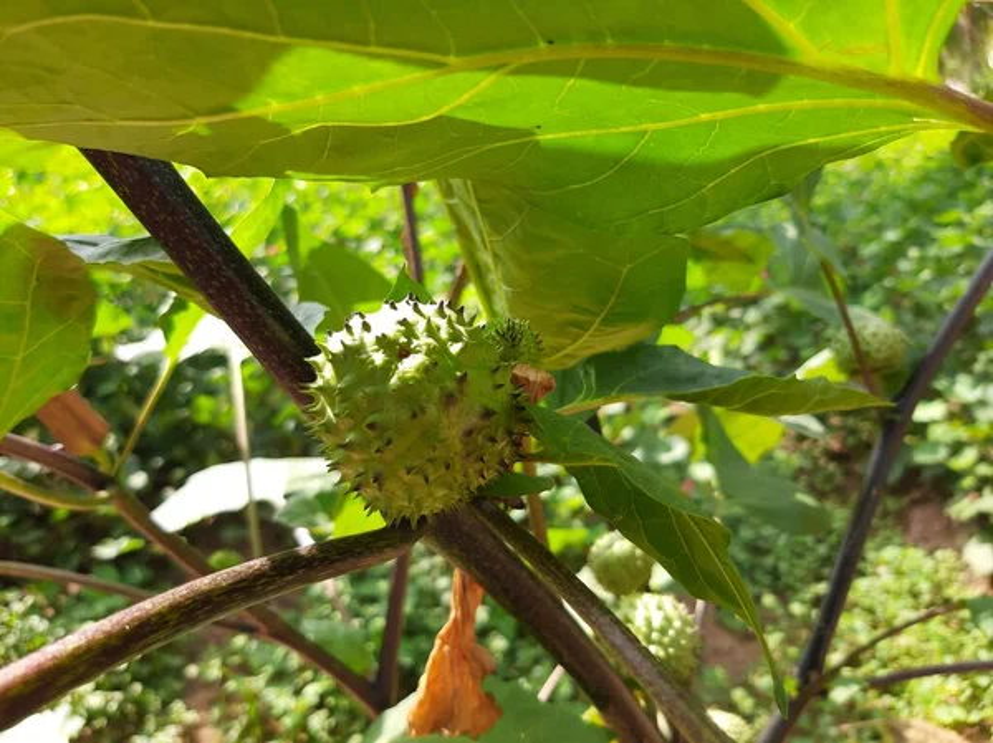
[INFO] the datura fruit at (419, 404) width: 4 centimeters
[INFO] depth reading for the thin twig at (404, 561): 31 centimeters
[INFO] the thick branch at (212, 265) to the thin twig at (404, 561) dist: 13 centimeters
